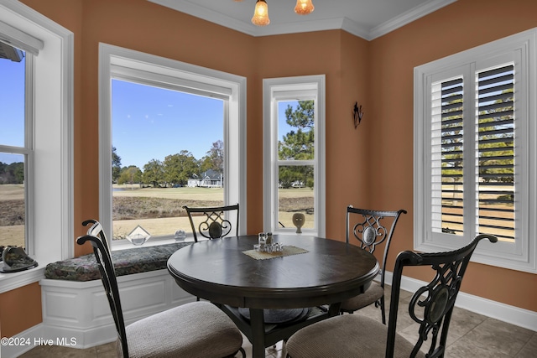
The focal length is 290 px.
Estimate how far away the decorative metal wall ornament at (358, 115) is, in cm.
350.0
